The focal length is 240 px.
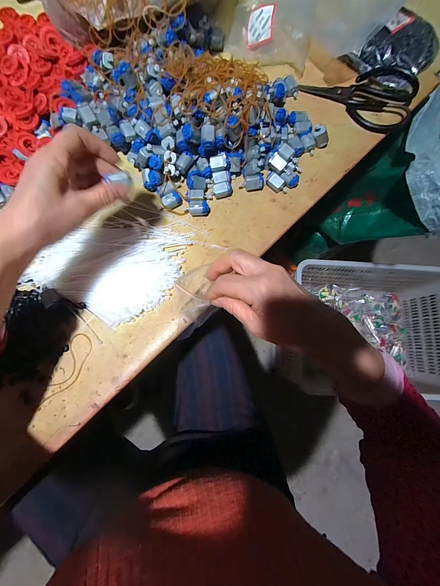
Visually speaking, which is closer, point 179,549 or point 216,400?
point 179,549

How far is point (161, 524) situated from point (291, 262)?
72.9 centimetres

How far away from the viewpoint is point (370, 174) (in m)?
0.56

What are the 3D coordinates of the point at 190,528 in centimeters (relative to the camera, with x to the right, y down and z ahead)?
(-3.0, 23.9, 24.2)

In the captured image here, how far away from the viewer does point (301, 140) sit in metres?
0.37

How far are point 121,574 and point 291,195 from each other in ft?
1.51

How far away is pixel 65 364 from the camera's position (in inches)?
12.37

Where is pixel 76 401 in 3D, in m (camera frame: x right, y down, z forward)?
(-0.183, 0.139, 0.304)

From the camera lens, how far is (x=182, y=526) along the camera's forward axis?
0.24 m

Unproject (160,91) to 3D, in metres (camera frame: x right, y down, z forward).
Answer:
(-0.083, -0.284, 0.336)

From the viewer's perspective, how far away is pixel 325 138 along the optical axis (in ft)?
1.21

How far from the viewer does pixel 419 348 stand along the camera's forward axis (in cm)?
97.0

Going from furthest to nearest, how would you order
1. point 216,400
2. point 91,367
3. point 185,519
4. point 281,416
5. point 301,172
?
1. point 281,416
2. point 216,400
3. point 301,172
4. point 91,367
5. point 185,519

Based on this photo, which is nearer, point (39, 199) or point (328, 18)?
point (39, 199)

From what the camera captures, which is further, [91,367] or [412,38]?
[412,38]

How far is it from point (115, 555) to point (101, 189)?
0.35 metres

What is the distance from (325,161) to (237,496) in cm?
47.0

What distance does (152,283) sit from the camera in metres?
0.33

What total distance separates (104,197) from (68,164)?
3.9 centimetres

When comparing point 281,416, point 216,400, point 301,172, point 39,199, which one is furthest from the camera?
point 281,416

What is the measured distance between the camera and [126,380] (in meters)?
0.31

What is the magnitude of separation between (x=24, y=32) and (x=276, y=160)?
19.24 inches

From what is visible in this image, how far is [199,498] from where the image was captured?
27.1 cm
